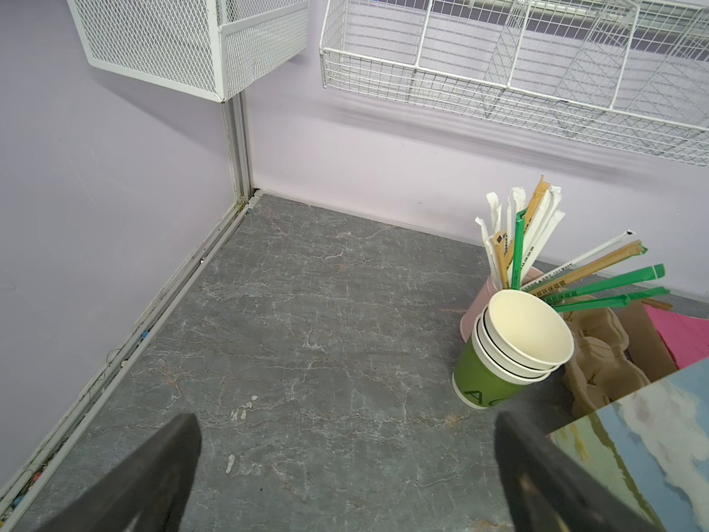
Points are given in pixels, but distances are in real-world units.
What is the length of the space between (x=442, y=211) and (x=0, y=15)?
2.129ft

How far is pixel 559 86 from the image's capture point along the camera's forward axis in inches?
18.92

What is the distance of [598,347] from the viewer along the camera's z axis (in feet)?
1.462

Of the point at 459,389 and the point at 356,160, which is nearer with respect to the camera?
the point at 459,389

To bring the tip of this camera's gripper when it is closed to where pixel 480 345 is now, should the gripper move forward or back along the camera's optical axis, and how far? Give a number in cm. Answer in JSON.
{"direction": "forward", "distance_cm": 25.2}

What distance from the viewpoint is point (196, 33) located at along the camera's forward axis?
0.813 feet

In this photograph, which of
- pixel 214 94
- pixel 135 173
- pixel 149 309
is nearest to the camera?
pixel 214 94

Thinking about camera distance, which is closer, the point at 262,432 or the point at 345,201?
the point at 262,432

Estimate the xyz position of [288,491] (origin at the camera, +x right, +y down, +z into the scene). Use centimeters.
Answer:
(-7.1, 22.5, 31.9)

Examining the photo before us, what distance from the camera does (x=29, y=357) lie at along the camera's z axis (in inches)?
12.39

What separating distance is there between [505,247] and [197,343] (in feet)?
1.353

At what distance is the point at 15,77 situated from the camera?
0.251m

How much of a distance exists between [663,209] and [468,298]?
1.318ft

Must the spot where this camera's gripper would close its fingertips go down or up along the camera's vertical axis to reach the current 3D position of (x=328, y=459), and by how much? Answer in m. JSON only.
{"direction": "down", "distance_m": 0.158}

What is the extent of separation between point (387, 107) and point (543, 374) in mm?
460

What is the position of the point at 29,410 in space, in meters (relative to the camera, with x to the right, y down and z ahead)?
(-0.373, 0.155, 0.327)

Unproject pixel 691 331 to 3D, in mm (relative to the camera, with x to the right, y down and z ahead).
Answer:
(534, 98, 501)

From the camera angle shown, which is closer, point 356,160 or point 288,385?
point 288,385

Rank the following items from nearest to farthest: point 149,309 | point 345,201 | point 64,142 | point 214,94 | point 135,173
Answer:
point 214,94
point 64,142
point 135,173
point 149,309
point 345,201

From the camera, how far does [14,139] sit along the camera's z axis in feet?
0.857

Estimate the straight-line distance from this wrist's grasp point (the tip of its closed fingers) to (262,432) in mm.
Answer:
309

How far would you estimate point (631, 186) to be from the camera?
566 millimetres

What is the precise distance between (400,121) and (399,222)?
0.679 ft

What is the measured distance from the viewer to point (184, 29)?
24.6 cm

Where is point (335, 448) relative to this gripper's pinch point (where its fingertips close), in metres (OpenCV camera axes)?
(-0.018, 0.151, 0.259)

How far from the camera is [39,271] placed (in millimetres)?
307

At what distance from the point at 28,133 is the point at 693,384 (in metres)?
0.613
